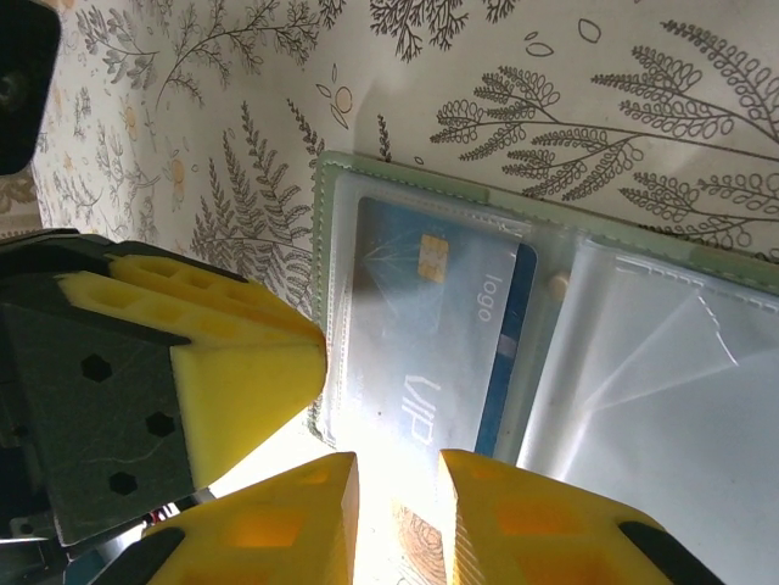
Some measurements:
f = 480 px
In photo terms, if a rope tied to the card holder located at (x=628, y=389) is pulled rightwards, does the card holder located at (x=628, y=389) move toward the centre or away from the centre?

Away from the centre.

In photo terms, if a rope tied to the card holder located at (x=628, y=389) is pulled rightwards, does the card holder located at (x=628, y=389) move toward the centre or away from the centre?

Away from the centre.

